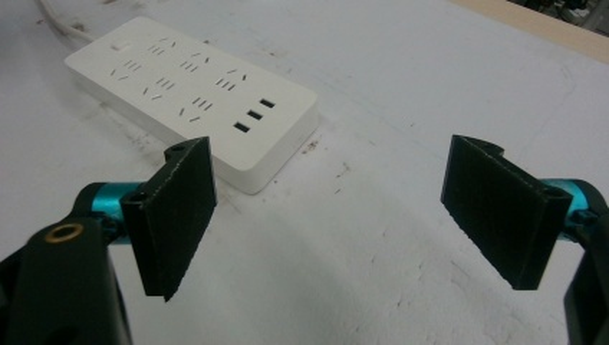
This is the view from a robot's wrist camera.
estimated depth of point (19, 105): 28 cm.
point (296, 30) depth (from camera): 33 cm.
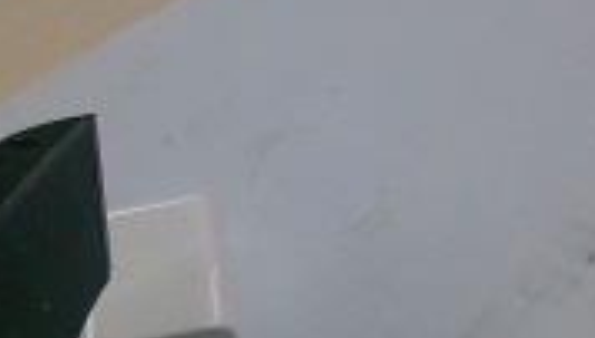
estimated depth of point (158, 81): 30 cm.
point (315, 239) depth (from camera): 26 cm.
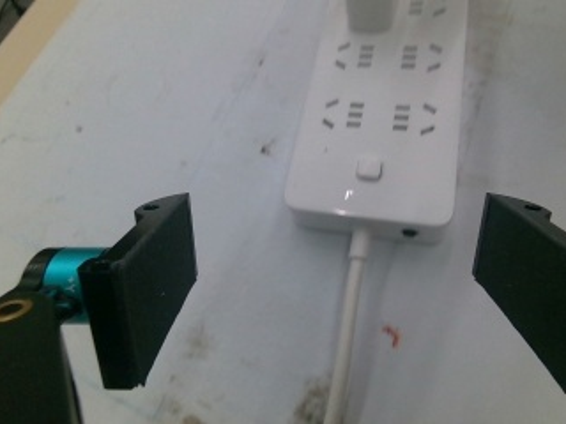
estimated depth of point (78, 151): 29 cm.
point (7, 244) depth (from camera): 27 cm.
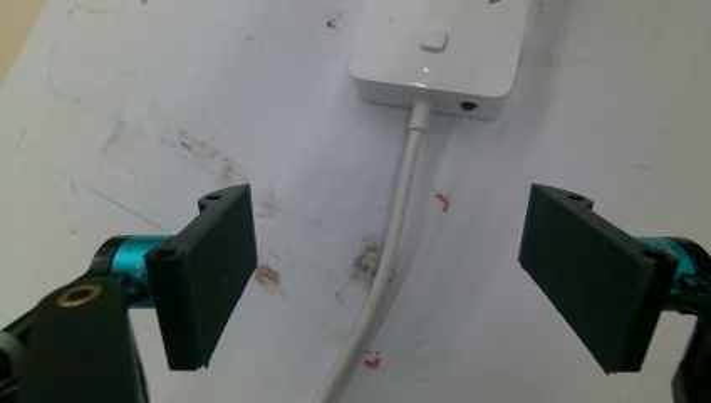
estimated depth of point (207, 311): 8 cm.
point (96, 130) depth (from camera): 27 cm.
